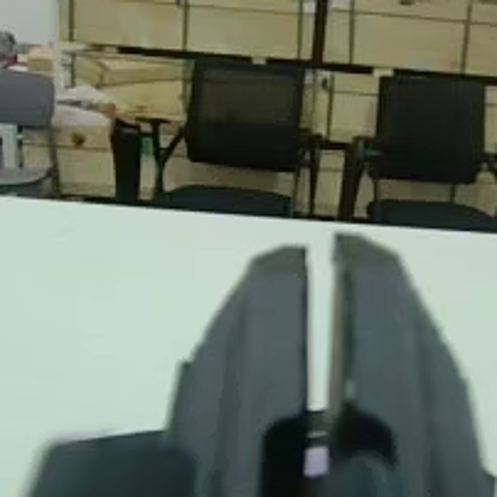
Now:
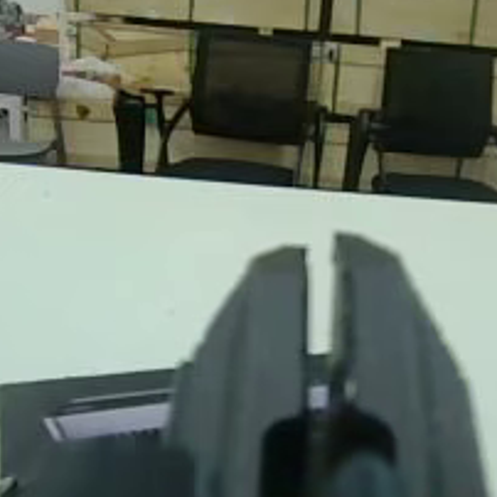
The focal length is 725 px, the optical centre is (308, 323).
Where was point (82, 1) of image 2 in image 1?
[76, 31]
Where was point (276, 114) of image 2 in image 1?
[271, 141]
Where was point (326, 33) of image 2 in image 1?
[318, 62]
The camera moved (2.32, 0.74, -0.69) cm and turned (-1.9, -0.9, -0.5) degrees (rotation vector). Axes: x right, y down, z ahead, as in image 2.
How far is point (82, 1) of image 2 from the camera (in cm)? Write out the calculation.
Same point in image 1: (76, 31)
Lens distortion: small
Without the rotation = (76, 31) rotated by (1.9, 0.9, 0.5) degrees = (88, 2)
Parallax in x = 88 - 82 = 6 px, too small to triangulate
Estimated depth ≈ 255.2 cm
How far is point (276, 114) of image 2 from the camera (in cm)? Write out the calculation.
Same point in image 1: (271, 141)
Lens distortion: small
Without the rotation = (271, 141) rotated by (1.9, 0.9, 0.5) degrees = (284, 115)
Parallax in x = 284 - 276 = 8 px, too small to triangulate
Estimated depth ≈ 228.9 cm
